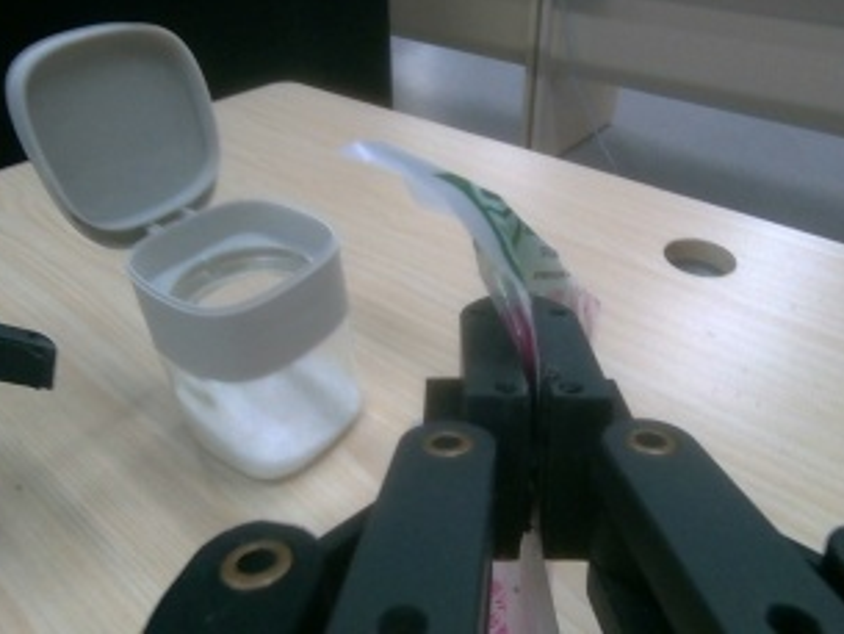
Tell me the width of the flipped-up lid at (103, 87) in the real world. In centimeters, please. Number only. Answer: 8
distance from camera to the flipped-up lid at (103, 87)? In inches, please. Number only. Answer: 9
